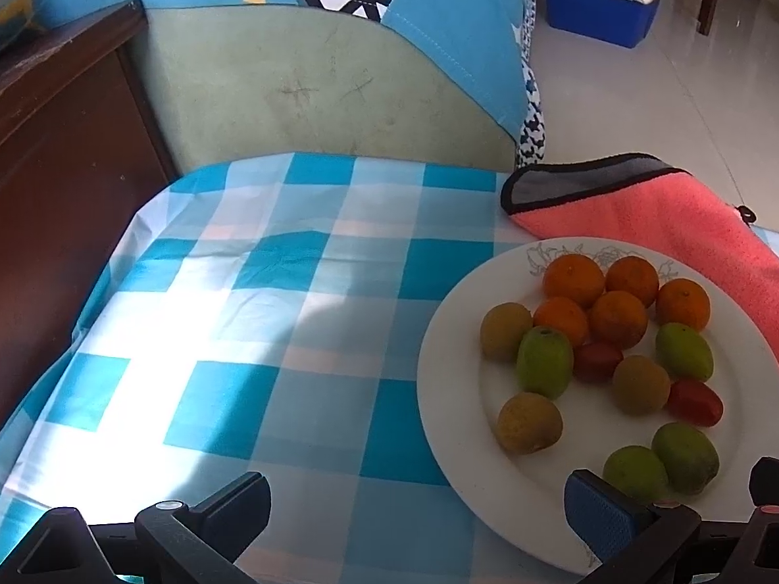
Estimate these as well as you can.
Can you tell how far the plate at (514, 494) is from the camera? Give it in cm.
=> About 20.3 centimeters.
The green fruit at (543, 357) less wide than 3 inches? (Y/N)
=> Y
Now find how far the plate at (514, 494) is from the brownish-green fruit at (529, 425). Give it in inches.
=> About 1.2 inches, straight-line.
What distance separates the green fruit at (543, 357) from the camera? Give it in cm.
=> Looks like 21.9 centimeters.
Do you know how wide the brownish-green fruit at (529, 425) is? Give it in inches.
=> Maybe 1.2 inches.
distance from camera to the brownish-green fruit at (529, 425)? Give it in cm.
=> 20.9 centimeters, roughly.
